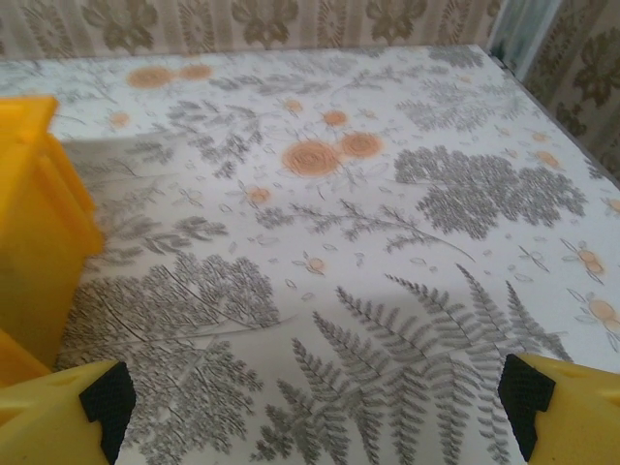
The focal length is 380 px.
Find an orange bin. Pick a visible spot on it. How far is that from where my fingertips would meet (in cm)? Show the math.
Where the fingertips would meet: pixel (317, 376), depth ≈ 9.3 cm
Orange bin: pixel (50, 232), depth ≈ 17.4 cm
Forward = object depth - fingertip depth = 17.4 - 9.3 = 8.1 cm
Right of the fingertips ≈ -12.3 cm
Down from the fingertips ≈ -3.5 cm
Total distance = sqrt(forward^2 + right^2 + down^2) = sqrt(8.1^2 + (-12.3)^2 + (-3.5)^2) = 15.1 cm
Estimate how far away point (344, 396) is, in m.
0.169
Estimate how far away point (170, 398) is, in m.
0.165
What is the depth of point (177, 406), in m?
0.163
